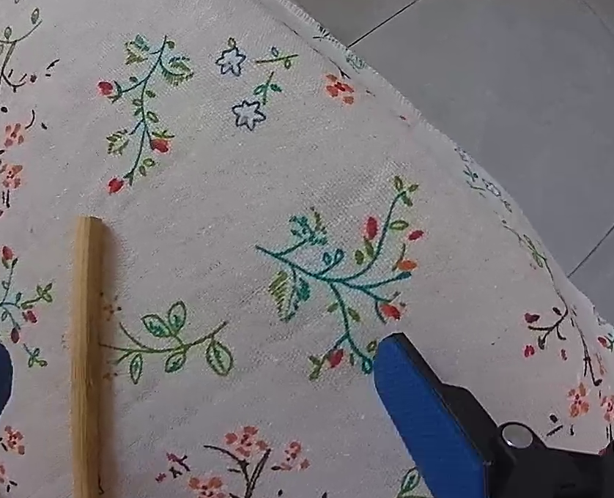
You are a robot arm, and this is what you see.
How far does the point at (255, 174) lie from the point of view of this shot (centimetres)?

approx. 12.7 cm

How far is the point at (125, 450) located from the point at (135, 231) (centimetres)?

approx. 6.9 cm

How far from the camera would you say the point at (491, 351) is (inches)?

approx. 4.7 in

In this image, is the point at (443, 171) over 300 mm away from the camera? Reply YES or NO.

NO

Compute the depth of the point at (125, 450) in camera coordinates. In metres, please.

approx. 0.121 m

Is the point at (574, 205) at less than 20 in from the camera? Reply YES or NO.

YES

